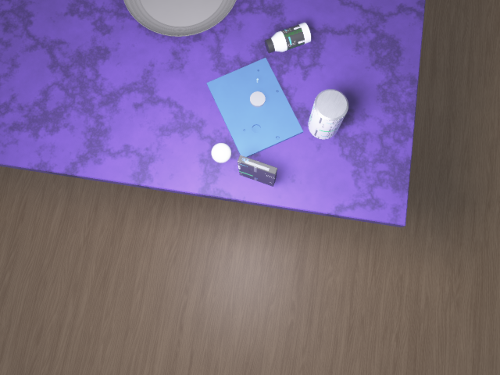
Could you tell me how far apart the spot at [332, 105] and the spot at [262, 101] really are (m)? 0.180 meters
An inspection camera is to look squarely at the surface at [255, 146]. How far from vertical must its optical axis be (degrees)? 0 deg
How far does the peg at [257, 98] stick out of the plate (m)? 0.008 meters
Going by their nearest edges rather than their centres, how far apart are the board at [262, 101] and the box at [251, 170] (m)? 0.021 meters
